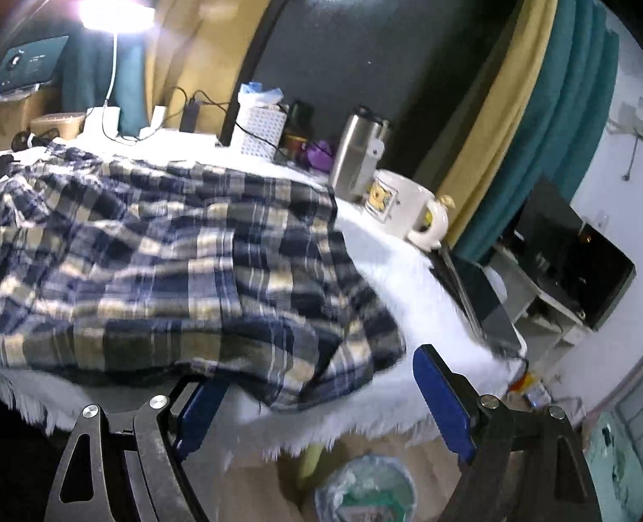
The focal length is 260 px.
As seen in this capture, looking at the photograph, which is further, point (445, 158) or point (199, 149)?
point (445, 158)

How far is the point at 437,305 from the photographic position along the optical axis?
0.837 ft

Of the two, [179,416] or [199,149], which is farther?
[199,149]

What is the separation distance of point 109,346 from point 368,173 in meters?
0.412

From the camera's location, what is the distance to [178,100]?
0.470 metres

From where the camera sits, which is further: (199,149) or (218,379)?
(199,149)

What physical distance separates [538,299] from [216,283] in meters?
1.021

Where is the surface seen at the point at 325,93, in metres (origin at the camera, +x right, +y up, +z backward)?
(0.010, 0.438, -0.579)

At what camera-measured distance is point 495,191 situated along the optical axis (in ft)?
2.124

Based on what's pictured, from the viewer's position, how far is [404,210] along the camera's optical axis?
14.33 inches

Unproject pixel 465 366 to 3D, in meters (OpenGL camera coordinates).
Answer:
(0.128, -0.092, -0.193)

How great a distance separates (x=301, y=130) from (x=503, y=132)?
542 mm

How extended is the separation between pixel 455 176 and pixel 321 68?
0.456 metres

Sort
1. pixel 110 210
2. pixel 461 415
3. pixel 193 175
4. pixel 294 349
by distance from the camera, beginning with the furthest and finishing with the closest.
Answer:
pixel 193 175, pixel 110 210, pixel 294 349, pixel 461 415

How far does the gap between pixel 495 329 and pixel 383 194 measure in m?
0.240

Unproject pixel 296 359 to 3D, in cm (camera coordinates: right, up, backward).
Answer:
(-1.1, -4.5, -11.3)

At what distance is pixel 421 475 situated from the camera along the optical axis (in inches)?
26.44

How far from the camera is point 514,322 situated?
75.6 cm

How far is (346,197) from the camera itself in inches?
17.67

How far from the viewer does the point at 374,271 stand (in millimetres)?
271

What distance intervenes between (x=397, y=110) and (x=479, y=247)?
519 millimetres

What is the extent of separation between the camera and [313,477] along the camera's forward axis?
1.620 ft

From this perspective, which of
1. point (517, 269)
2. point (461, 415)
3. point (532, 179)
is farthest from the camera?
point (517, 269)
